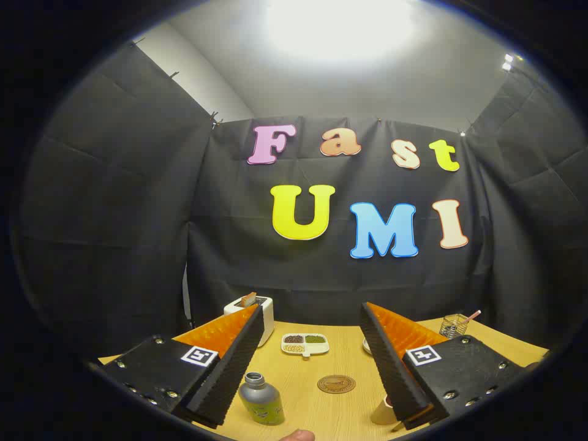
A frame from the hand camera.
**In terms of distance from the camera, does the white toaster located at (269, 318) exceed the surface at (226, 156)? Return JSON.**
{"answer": false}

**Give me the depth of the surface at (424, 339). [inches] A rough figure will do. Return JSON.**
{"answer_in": 3}

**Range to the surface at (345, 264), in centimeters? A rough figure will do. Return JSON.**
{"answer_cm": 86}

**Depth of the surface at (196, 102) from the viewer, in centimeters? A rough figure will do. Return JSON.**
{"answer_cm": 106}

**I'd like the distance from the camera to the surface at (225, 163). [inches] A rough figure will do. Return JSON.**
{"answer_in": 44}

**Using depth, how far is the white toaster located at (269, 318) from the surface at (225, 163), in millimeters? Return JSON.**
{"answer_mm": 987}

